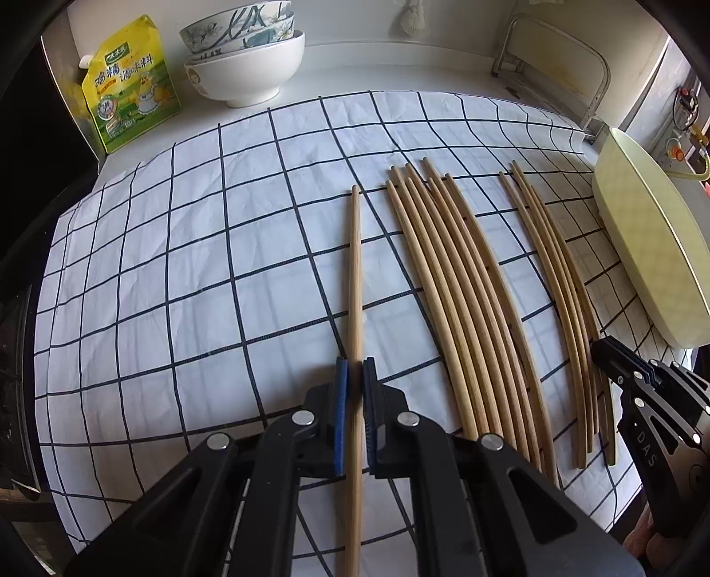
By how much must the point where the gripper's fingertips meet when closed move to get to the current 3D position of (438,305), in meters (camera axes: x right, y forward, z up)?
(0.045, 0.010, 0.030)

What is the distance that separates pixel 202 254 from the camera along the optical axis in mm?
153

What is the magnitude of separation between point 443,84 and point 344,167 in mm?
267

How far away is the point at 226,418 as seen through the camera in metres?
0.115

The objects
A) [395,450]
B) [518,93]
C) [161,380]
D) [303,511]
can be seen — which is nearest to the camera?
[395,450]

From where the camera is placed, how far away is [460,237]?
15.9cm

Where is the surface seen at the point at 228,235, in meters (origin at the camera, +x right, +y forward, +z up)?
(-0.081, 0.158, 0.040)

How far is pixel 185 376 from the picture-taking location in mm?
122

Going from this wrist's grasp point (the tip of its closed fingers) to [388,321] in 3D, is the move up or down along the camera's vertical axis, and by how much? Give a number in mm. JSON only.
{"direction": "up", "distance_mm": 22}

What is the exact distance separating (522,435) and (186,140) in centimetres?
33.4

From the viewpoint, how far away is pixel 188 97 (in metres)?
0.244

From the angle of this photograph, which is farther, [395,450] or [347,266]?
[347,266]

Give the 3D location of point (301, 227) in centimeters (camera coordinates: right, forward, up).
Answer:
(-3.2, 16.2, 4.3)

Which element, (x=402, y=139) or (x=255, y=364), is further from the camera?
(x=402, y=139)

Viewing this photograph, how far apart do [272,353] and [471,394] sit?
103 mm

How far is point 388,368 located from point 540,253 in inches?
5.56

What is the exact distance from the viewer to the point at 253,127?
0.190 m

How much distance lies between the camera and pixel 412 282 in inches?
5.88

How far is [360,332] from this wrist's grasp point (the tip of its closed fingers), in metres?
0.018

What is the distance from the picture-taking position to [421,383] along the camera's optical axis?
0.418 feet

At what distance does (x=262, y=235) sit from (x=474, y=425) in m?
0.161

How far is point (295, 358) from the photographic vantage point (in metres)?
0.130

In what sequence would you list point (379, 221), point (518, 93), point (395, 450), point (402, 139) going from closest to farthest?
point (395, 450), point (379, 221), point (402, 139), point (518, 93)

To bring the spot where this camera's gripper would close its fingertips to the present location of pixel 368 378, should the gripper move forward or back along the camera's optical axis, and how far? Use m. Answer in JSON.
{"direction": "back", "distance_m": 0.032}

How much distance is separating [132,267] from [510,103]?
16.23 inches

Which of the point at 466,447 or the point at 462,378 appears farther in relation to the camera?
the point at 462,378

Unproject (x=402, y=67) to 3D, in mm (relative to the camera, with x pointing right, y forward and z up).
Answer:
(75, 305, 357)
